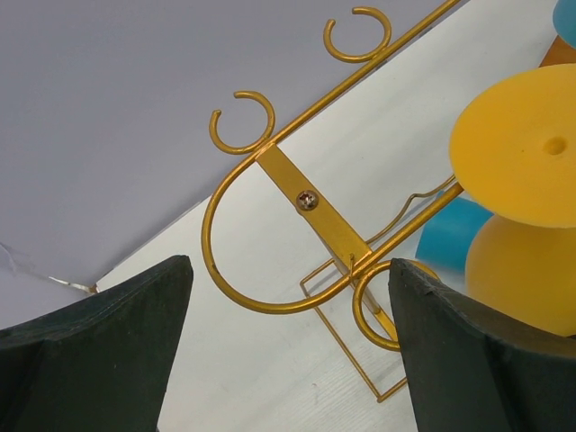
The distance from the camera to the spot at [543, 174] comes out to 0.133 metres.
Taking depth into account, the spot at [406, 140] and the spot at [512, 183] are 0.417 metres apart.
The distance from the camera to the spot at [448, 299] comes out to 0.097 metres.
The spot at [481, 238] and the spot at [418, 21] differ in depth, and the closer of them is the spot at [481, 238].
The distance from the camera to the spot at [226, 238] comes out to 0.559 metres.
